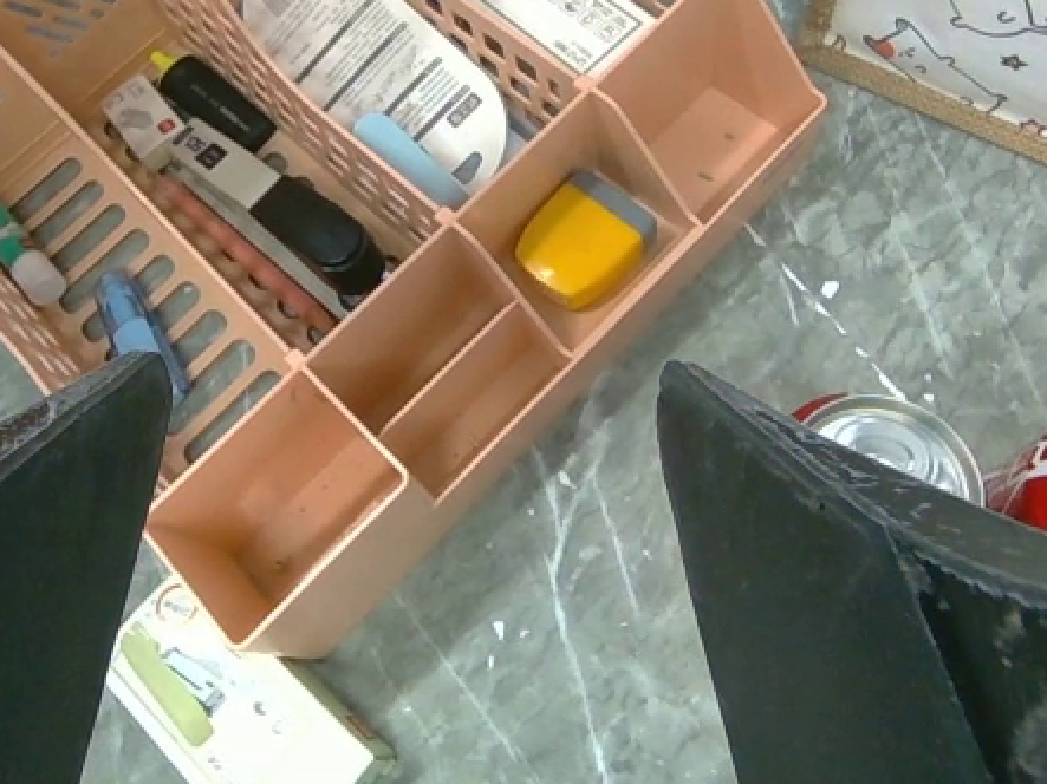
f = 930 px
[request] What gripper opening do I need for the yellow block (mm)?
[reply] 55 mm.
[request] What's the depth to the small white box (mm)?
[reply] 346 mm.
